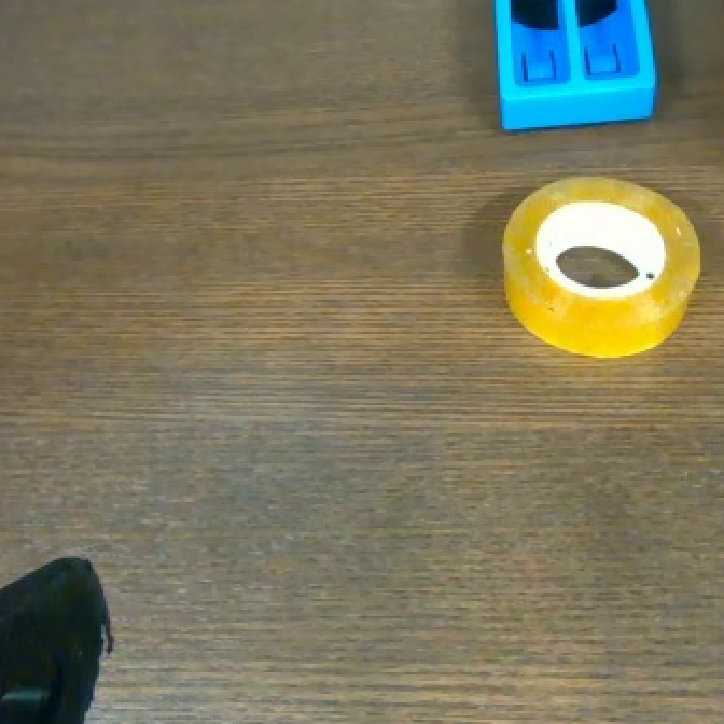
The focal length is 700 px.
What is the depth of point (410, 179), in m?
0.247
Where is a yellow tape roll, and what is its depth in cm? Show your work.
Location: (606, 214)
Edge pixels: (505, 267), (699, 267)
Size in the image = 699 - 505 = 194 px
Physical size ≈ 5.5 cm
Depth = focal length · physical size / size in the image = 700 · 5.5 / 194 = 19.8 cm
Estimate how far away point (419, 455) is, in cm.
19.9
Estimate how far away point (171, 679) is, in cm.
17.7
